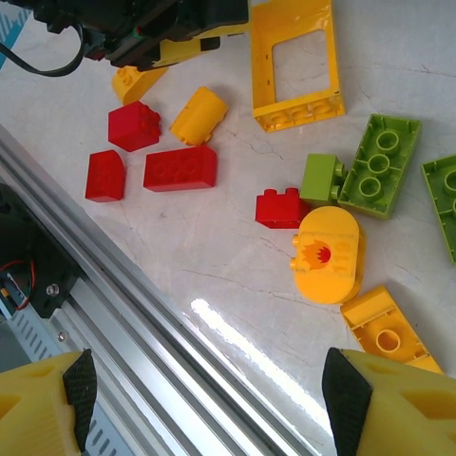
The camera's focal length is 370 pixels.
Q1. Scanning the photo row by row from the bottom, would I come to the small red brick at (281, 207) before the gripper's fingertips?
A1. Nope

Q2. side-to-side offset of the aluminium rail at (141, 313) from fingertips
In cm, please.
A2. 5.9 to the left

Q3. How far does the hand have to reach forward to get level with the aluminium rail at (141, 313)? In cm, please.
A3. 20.6

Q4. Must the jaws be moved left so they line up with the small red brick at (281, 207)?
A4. Nope

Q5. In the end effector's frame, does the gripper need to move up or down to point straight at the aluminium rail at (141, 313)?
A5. down

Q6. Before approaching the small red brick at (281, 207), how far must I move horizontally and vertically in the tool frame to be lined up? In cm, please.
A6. 5.3 to the right, 2.9 down

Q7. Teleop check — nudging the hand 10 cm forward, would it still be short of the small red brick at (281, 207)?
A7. Yep

